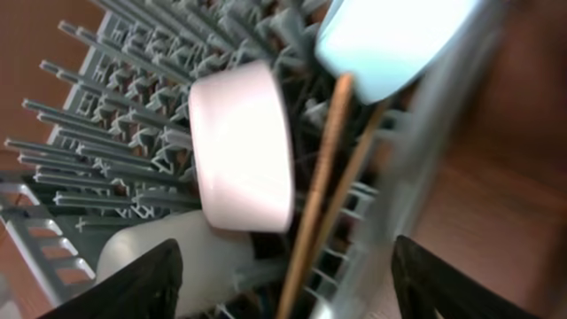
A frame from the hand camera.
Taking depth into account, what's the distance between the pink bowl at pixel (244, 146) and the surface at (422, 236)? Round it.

Approximately 6 inches

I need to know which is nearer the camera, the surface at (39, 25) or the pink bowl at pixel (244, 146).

The pink bowl at pixel (244, 146)

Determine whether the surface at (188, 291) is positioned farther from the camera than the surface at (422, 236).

No

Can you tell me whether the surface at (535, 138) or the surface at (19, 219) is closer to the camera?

The surface at (535, 138)

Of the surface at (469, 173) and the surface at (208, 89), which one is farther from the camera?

The surface at (469, 173)

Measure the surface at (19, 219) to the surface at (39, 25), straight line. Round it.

Approximately 12 inches

